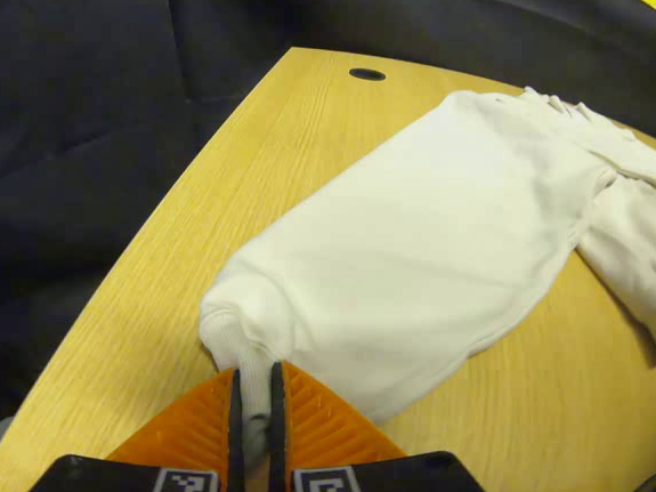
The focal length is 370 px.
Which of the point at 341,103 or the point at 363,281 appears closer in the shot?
the point at 363,281

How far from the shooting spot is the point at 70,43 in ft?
1.156

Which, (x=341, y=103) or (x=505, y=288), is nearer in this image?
(x=505, y=288)

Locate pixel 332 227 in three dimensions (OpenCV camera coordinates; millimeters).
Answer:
(3, -12, 207)

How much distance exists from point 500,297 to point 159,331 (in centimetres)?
18.8

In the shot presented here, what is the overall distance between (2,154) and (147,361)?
19.13 inches

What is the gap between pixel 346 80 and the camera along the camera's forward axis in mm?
440

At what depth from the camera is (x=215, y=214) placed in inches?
9.13

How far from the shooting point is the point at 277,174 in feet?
0.894

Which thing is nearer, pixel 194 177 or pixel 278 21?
pixel 194 177

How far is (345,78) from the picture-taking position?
17.56 inches

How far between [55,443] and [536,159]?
0.406 metres

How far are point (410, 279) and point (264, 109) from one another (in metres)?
0.270

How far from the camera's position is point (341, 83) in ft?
1.401

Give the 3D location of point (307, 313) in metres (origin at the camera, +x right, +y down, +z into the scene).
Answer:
(-0.009, 0.036, 0.171)

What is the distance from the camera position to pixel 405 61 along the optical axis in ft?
1.832

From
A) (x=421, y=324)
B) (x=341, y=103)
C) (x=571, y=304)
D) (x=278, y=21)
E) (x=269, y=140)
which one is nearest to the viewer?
(x=421, y=324)

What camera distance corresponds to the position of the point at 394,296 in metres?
0.185

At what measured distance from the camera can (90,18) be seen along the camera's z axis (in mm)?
351

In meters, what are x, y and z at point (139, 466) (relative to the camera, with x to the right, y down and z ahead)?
(-0.040, 0.060, 0.062)

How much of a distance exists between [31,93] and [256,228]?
17.92 inches

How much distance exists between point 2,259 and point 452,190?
2.185ft

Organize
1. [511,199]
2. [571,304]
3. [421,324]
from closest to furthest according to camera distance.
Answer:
[421,324], [571,304], [511,199]
